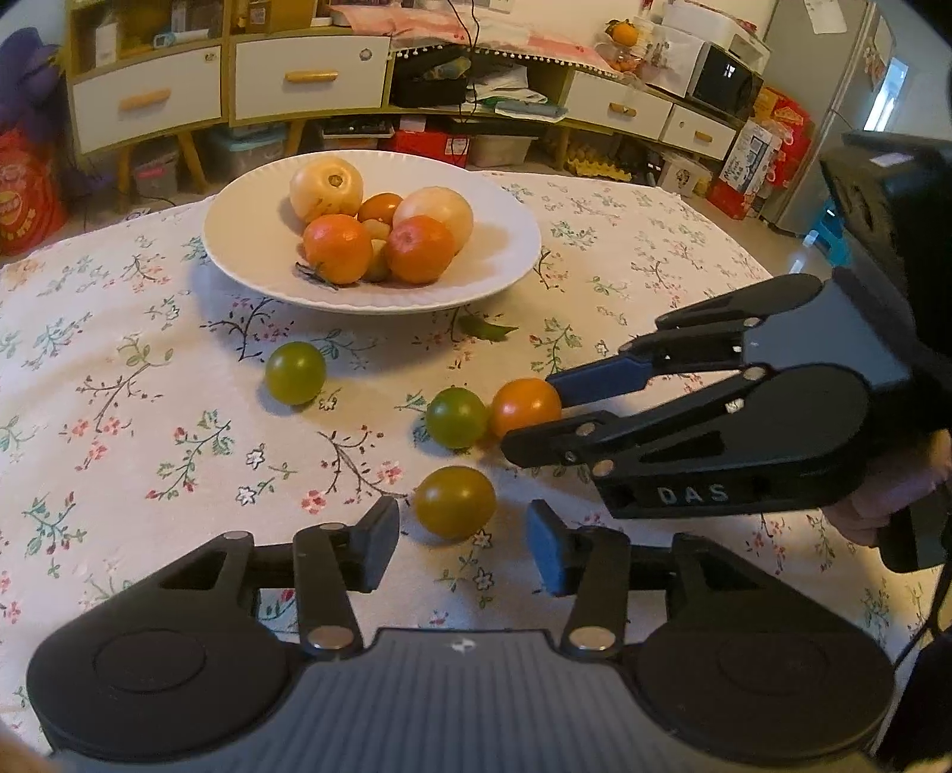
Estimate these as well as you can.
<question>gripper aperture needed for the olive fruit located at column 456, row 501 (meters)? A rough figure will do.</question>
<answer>0.03 meters.</answer>
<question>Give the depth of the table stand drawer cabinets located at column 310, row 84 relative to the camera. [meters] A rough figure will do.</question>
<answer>0.77 meters.</answer>
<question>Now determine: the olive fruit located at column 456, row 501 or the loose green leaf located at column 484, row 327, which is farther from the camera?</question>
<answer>The loose green leaf.</answer>
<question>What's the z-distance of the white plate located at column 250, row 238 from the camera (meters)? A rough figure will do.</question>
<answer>0.23 meters.</answer>
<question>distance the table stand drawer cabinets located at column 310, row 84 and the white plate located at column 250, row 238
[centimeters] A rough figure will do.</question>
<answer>86 centimeters.</answer>
